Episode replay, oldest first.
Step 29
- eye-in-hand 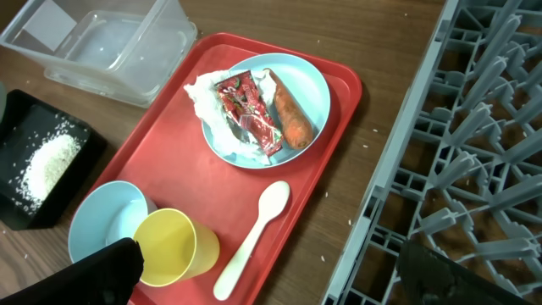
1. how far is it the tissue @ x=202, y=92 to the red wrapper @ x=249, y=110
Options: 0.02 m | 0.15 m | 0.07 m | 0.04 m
0.07 m
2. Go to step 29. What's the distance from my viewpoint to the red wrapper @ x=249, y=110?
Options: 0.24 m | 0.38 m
0.38 m
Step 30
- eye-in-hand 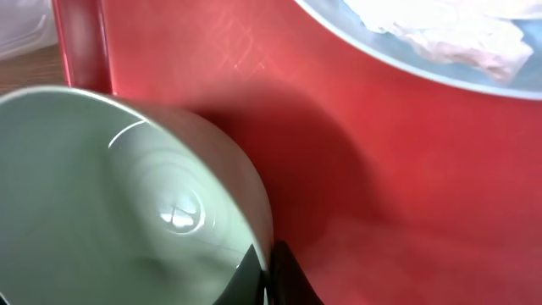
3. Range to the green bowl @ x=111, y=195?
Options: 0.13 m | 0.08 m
0.13 m
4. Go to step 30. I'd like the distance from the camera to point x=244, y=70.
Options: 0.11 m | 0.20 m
0.11 m
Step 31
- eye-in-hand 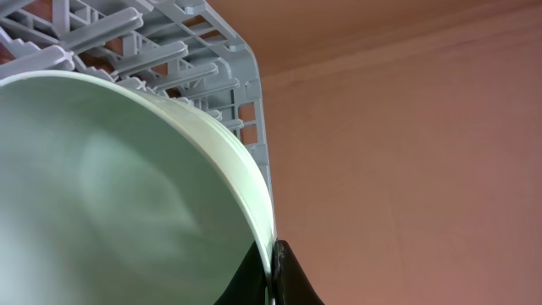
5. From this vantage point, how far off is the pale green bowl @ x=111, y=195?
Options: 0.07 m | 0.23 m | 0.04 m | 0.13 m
0.13 m
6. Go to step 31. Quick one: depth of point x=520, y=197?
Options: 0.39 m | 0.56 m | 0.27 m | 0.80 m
0.39 m
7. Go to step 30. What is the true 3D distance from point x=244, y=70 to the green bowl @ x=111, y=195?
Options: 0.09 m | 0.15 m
0.09 m
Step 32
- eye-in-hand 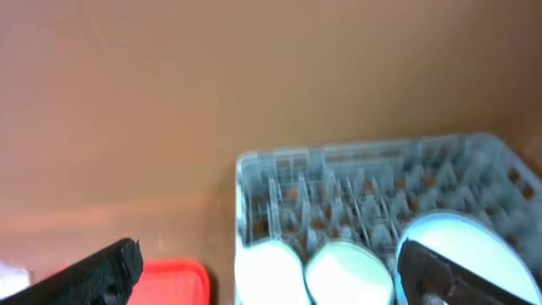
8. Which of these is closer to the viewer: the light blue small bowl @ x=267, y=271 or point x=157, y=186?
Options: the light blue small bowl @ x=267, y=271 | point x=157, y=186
the light blue small bowl @ x=267, y=271
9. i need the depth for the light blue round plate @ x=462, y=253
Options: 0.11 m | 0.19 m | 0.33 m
0.33 m
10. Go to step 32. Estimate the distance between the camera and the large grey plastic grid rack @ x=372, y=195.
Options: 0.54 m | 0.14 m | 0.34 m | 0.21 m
0.54 m
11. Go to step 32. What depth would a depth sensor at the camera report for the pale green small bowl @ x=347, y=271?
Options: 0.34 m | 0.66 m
0.34 m
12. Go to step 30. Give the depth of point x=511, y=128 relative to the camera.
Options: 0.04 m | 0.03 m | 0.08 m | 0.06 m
0.08 m
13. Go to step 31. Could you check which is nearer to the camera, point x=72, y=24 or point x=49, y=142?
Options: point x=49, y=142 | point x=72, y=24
point x=49, y=142
